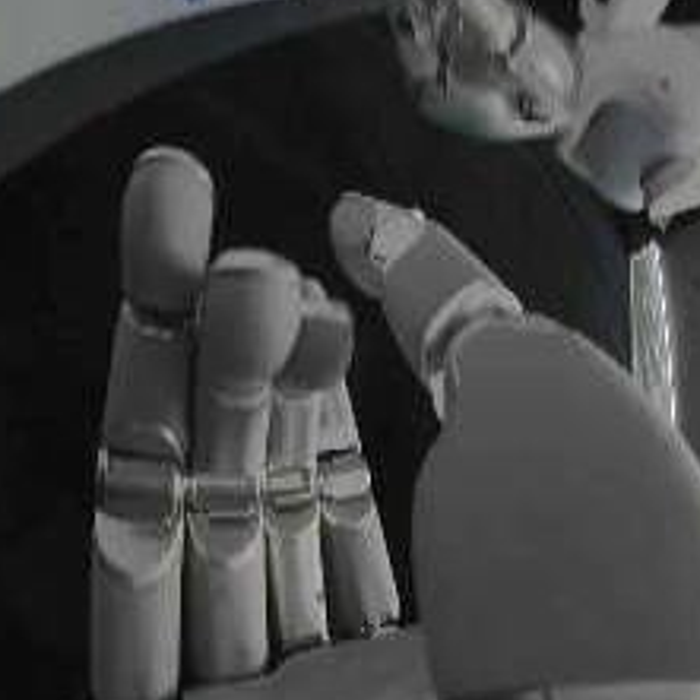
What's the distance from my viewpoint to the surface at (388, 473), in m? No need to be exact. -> Maybe 0.79 metres.
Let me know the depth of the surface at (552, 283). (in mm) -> Looks like 1470 millimetres.
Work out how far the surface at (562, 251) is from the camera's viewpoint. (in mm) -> Depth: 1618 millimetres.
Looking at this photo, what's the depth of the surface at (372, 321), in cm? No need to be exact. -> Depth: 84 centimetres.
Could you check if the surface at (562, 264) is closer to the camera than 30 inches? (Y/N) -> N.
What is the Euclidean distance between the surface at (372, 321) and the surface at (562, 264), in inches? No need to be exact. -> That's roughly 44 inches.
